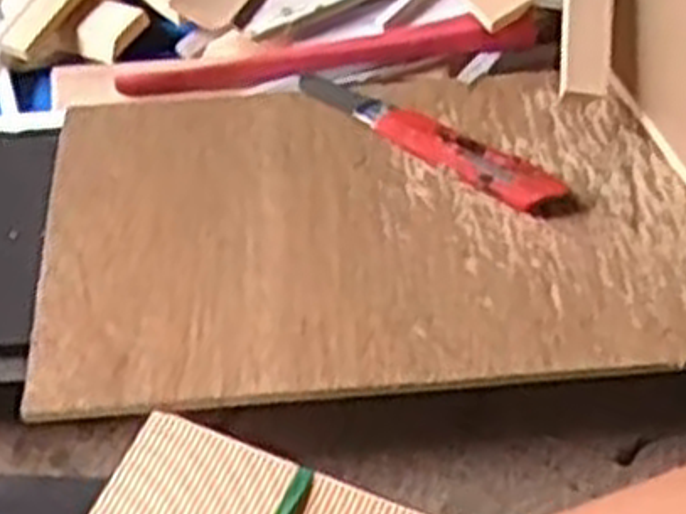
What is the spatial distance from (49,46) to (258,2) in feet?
0.496

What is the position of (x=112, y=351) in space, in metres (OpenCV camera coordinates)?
(-0.132, 0.053, 0.767)

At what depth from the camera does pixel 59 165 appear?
855mm

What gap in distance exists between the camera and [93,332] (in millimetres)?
775

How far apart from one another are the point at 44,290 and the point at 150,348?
0.082m

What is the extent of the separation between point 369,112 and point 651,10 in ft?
0.687

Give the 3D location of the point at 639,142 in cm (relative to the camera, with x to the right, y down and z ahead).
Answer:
(18.8, -7.2, 80.1)

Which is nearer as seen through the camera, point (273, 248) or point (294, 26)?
point (273, 248)

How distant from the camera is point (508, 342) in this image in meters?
0.736

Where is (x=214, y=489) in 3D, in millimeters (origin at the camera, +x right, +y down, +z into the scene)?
(-49, 91, 524)

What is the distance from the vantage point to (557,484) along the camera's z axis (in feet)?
2.474

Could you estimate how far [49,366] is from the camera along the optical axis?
0.765m

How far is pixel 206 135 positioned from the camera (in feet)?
2.785

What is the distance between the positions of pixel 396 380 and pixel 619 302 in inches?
5.33

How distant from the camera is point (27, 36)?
0.950 meters

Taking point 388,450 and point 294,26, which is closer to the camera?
point 388,450

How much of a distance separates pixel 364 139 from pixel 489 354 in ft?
0.573

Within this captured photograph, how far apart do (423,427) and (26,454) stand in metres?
0.243

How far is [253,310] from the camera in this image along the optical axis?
0.768 m

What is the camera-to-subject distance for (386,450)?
0.775 metres
